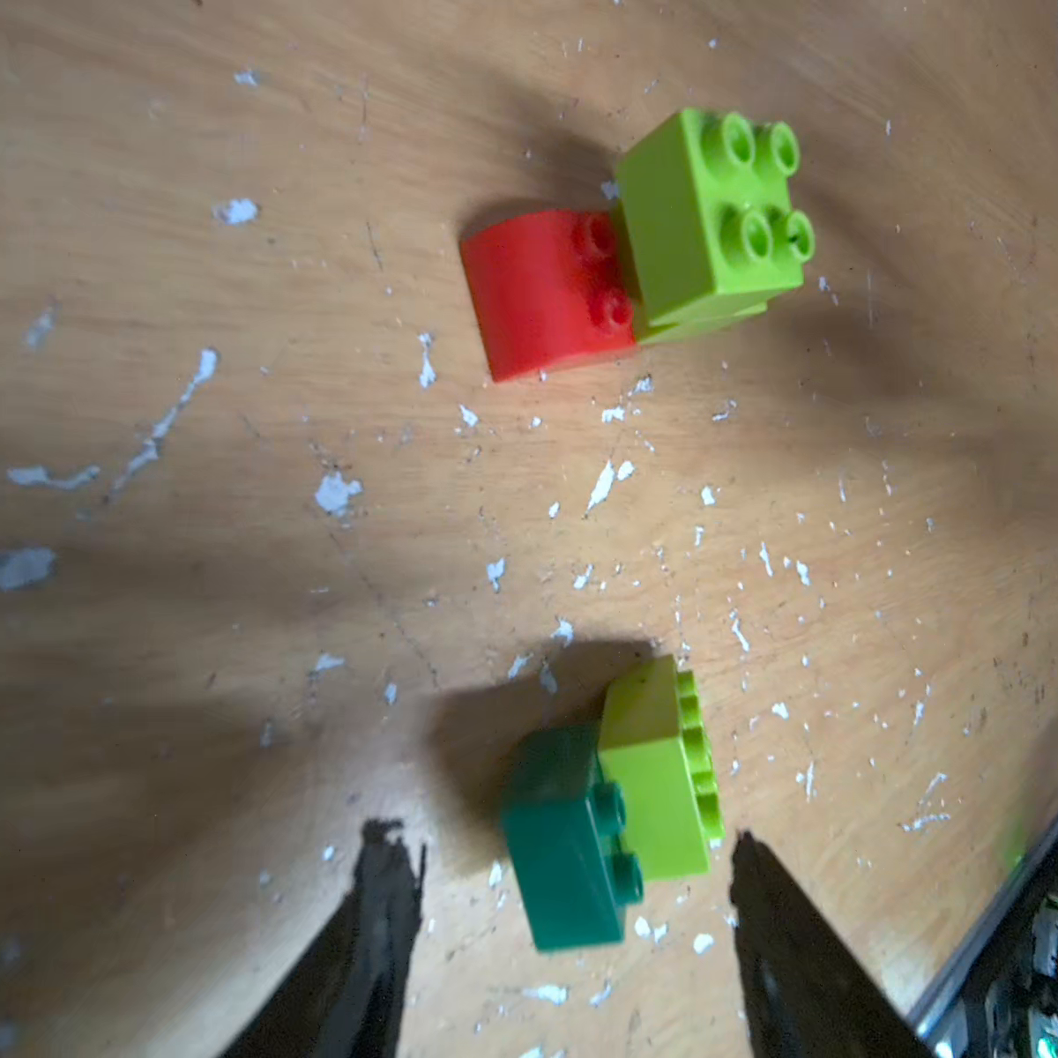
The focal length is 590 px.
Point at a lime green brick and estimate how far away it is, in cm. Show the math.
Pixel: (721, 244)
Edges: (625, 231), (788, 195)
Size in the image = √((788 − 625)² + (231 − 195)²) = 167 px
Actual size ≈ 3.4 cm
Distance from the camera = focal length × actual size ÷ size in the image = 590 × 3.4 ÷ 167 = 12.0 cm
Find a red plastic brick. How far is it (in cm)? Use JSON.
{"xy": [551, 302], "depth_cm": 13.8}
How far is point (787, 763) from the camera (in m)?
0.219
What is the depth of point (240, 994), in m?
0.109
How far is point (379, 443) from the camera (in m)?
0.129
